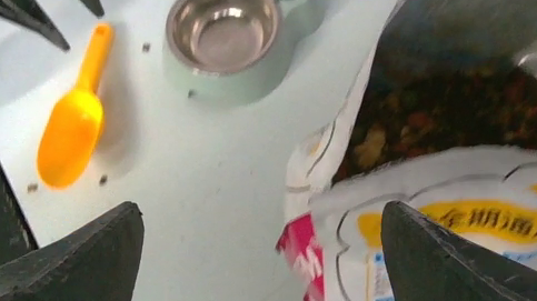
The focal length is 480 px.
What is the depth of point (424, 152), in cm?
39.3
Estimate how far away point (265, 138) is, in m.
0.557
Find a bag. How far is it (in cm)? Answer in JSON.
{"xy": [505, 112], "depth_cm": 40.1}
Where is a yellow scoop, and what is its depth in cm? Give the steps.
Pixel: (76, 119)
Opposite edges: (62, 97), (103, 116)
Apparent size = √((103 - 62)² + (116 - 97)²) = 45 px
Physical size ≈ 5.2 cm
Distance = focal length · physical size / apparent size = 480 · 5.2 / 45 = 55.5 cm
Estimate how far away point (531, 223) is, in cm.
25.9
